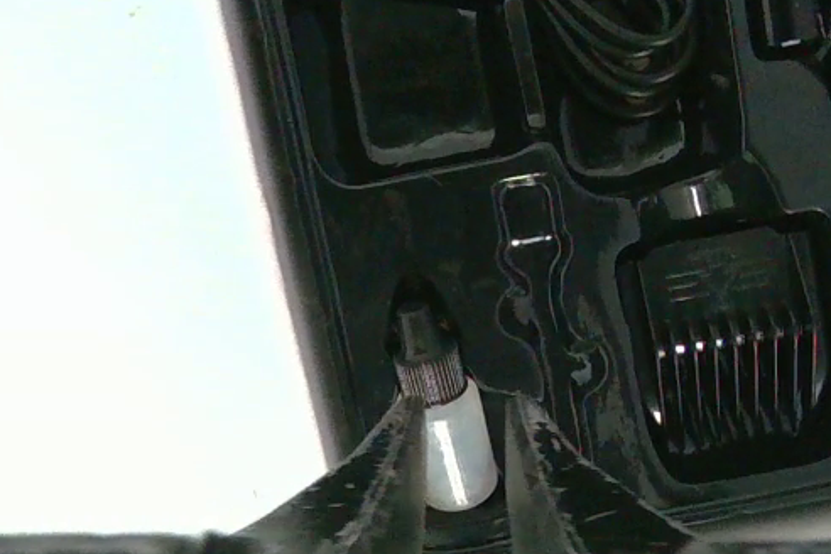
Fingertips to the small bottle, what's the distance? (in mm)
roughly 28 millimeters
